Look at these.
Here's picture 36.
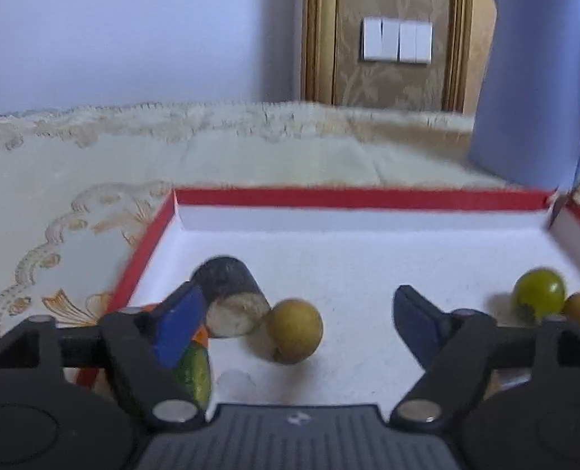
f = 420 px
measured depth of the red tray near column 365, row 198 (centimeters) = 30
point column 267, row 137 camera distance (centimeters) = 49
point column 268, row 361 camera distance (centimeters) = 20
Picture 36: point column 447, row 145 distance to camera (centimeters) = 50
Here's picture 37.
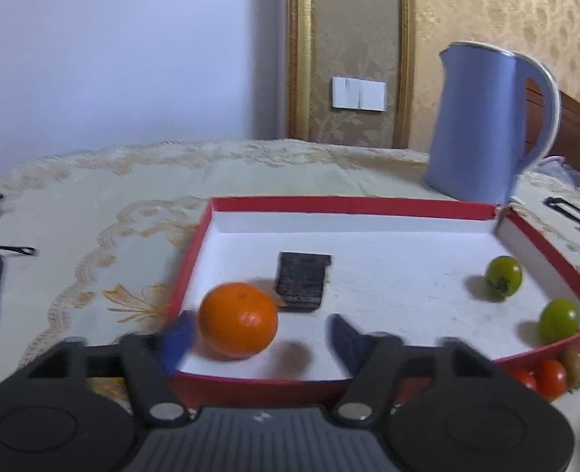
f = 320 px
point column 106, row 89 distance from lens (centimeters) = 73
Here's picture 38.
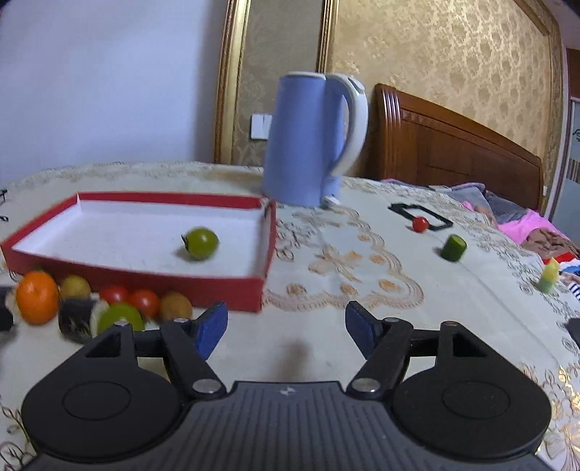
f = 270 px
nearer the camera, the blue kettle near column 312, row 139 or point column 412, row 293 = point column 412, row 293
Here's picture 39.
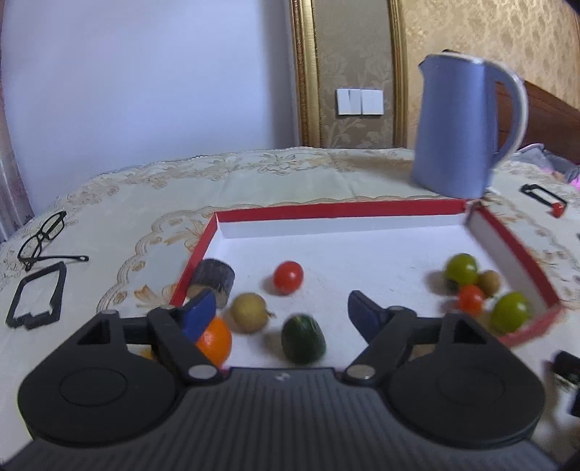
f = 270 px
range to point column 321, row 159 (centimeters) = 55
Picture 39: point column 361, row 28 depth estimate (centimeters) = 69
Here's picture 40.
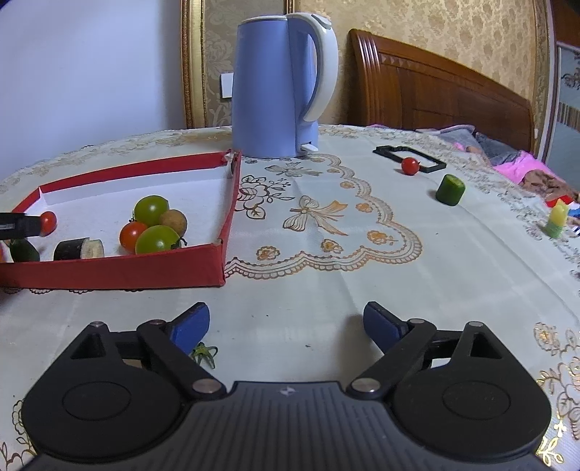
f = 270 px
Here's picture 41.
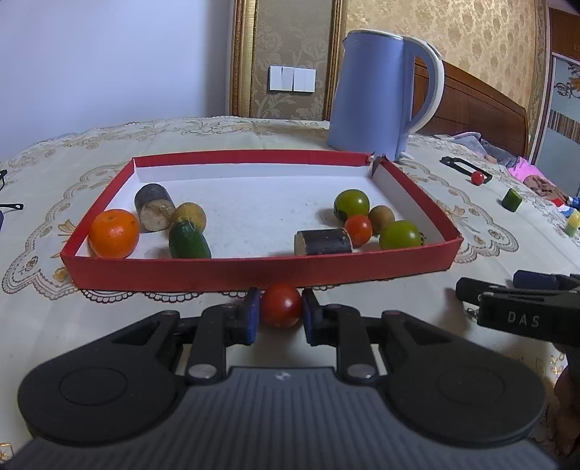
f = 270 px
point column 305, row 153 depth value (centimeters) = 32
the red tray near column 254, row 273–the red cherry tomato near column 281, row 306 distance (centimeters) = 3
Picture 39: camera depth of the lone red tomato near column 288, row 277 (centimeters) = 22
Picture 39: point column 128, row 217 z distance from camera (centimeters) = 38
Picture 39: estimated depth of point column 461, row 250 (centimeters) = 25
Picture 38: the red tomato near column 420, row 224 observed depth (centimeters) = 41
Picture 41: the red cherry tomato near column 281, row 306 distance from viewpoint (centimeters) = 14
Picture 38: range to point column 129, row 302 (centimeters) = 18
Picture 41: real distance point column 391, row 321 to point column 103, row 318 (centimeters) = 17
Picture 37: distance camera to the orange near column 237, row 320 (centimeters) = 15
